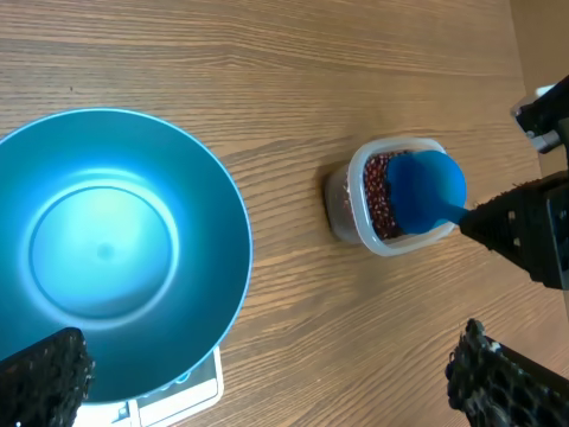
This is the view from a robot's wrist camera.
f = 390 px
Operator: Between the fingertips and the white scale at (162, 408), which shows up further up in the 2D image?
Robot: In the 2D image, the fingertips appear further up.
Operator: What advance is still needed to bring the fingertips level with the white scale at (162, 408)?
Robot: Roughly 13.7cm.
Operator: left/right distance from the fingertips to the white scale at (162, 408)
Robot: Maybe 9.3cm to the left.
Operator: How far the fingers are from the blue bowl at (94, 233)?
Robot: Something like 22.9cm.
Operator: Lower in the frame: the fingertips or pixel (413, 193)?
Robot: The fingertips are lower in the frame.
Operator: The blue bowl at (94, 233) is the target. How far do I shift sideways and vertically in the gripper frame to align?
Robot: Move 13.4cm to the left and 6.3cm down.
